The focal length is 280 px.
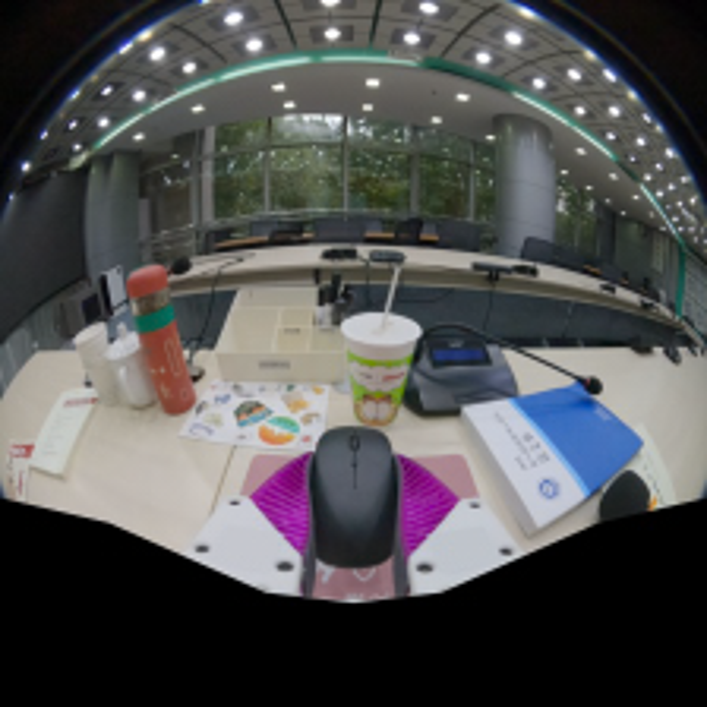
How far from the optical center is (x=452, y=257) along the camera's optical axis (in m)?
1.793

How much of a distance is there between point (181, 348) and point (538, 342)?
2.536 metres

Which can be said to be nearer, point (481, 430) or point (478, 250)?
point (481, 430)

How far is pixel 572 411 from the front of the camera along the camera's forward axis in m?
0.326

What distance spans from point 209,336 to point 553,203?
443.7 cm

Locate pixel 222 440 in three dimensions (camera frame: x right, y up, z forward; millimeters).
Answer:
(-175, -117, 325)

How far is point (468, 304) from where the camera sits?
181.0 centimetres

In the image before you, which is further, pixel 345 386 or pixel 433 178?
pixel 433 178

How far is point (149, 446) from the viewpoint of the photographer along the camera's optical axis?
0.293m

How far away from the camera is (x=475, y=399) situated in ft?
1.257

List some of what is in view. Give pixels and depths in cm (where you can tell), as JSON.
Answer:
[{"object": "white paper cup", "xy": [380, 364], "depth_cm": 29.9}, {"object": "orange bottle", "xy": [159, 342], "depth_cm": 30.8}, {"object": "blue-and-white booklet", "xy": [553, 443], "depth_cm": 27.8}, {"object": "pale desk", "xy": [127, 459]}, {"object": "dark desk phone", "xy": [462, 370], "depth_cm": 41.8}, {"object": "dark grey mouse", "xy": [355, 490]}]

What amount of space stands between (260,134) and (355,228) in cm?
348.1

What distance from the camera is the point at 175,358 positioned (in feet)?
1.102

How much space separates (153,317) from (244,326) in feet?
0.649

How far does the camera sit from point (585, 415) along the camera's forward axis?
1.029ft

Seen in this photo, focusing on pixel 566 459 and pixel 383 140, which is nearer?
pixel 566 459

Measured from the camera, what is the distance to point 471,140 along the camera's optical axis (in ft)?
12.913

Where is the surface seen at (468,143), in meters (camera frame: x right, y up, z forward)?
(2.339, 4.260, 4.004)
